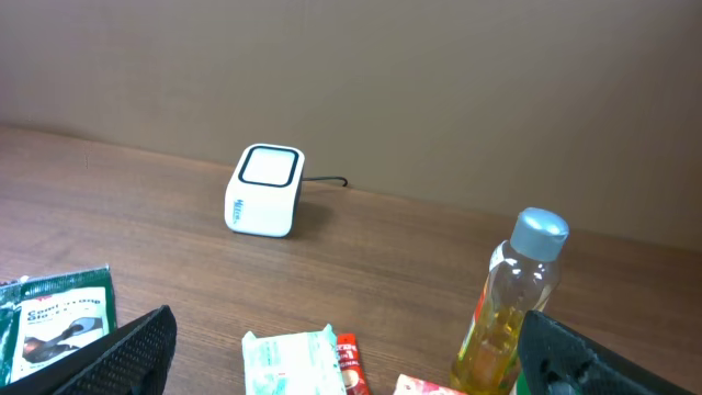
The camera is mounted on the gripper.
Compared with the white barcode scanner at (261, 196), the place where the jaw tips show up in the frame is lower.
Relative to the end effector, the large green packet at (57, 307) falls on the left.
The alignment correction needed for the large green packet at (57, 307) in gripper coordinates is 256mm left and 146mm down.
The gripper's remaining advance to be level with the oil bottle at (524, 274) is 121mm.
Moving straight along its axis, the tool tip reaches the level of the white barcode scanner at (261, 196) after 340mm.
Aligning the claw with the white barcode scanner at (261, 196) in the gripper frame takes 112mm left and 118mm down.
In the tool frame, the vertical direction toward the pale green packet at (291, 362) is down.
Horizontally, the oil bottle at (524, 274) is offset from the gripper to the right.
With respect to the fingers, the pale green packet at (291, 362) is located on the left.
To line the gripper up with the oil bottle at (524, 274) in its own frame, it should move 117mm right and 74mm down.
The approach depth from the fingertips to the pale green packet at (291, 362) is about 116mm.
